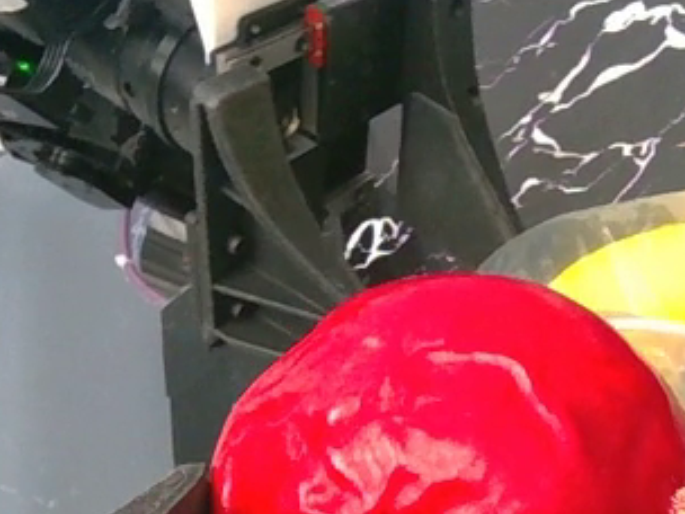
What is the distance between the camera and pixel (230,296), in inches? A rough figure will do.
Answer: 13 inches
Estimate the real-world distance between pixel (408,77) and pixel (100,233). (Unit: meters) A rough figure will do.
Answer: 0.43 meters
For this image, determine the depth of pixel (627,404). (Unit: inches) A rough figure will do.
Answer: 5 inches
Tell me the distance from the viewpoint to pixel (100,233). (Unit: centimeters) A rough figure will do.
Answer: 74 centimeters
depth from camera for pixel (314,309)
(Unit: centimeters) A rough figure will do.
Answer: 33 centimeters
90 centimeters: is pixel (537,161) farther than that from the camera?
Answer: No
